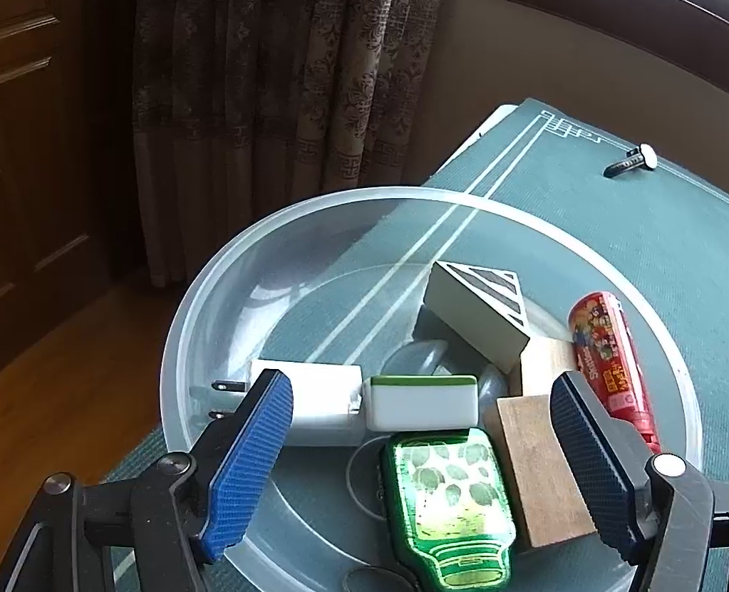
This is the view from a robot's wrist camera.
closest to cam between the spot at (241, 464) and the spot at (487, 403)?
The spot at (241, 464)
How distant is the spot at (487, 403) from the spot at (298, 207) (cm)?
13.0 centimeters
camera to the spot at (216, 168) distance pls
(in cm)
84.1 centimeters
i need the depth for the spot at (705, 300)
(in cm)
25.7 centimeters
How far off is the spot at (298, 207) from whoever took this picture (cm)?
21.5 centimeters
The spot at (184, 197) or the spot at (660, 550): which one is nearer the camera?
The spot at (660, 550)
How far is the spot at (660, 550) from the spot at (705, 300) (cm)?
29.8 centimeters
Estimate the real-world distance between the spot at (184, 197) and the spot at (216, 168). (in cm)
10.4 centimeters
